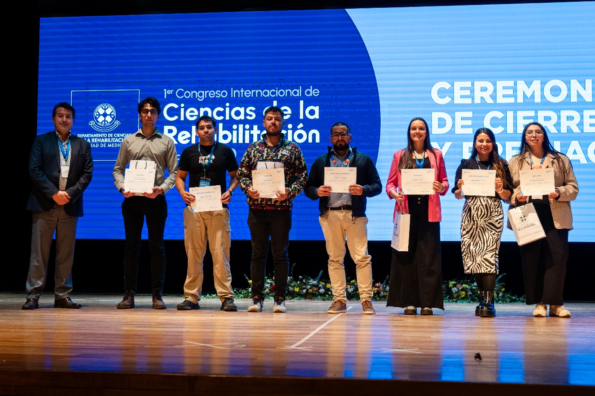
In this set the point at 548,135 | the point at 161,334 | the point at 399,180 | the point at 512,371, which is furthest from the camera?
the point at 548,135

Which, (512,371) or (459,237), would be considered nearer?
(512,371)

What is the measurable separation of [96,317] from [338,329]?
1745mm

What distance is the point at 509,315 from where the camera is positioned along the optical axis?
4516mm

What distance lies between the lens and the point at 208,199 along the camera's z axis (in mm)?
4613

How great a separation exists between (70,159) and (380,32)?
329 cm

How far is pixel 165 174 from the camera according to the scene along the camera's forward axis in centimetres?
615

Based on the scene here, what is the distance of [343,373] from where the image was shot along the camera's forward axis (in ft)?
6.86

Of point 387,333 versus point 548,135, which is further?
point 548,135

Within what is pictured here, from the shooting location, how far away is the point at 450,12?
233 inches

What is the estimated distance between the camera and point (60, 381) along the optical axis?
210 centimetres

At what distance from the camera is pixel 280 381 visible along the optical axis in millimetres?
2016

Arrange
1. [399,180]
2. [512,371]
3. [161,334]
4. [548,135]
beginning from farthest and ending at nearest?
[548,135] > [399,180] > [161,334] > [512,371]

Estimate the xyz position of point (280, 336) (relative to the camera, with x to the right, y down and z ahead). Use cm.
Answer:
(-9, 74, 307)

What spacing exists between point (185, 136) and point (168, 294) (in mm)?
1777

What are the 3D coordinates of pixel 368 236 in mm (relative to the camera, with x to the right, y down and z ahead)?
(727, 398, 5918)

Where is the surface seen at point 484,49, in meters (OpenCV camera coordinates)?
(1.89, -1.49, 5.85)

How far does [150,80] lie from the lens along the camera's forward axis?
6.24 meters

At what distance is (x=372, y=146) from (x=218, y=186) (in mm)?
2010

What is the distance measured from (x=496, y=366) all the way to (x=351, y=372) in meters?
0.60

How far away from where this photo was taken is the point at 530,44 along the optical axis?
228 inches

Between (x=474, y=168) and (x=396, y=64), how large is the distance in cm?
191
